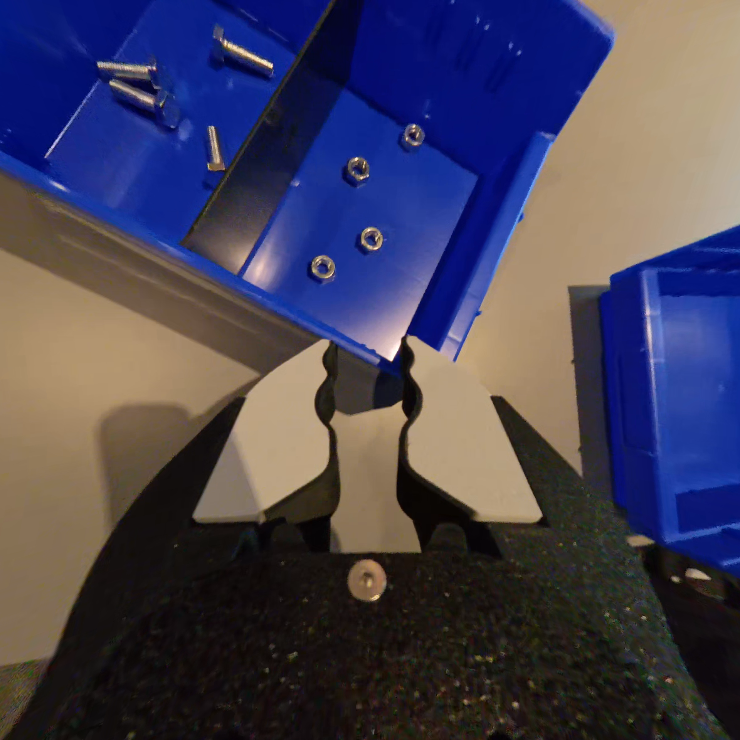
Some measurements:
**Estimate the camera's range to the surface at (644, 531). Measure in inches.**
approximately 9.1 in

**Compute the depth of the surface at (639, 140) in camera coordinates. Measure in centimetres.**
approximately 29.5 cm

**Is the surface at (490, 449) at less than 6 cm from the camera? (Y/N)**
N

